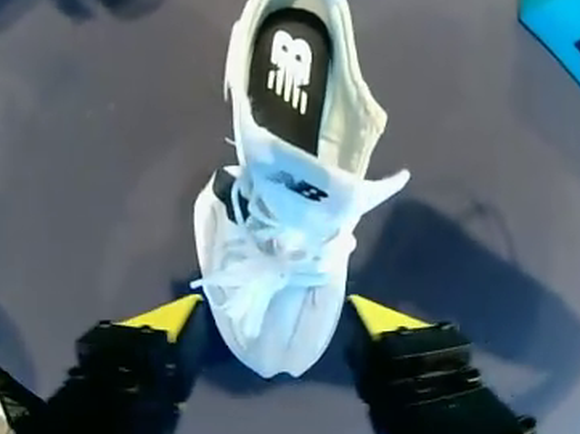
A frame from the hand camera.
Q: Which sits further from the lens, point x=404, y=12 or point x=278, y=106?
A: Point x=404, y=12.
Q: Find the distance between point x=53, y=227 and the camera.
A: 23.8 cm.
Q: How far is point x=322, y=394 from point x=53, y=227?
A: 27.9 cm.
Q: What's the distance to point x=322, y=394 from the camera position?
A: 28.4 cm.
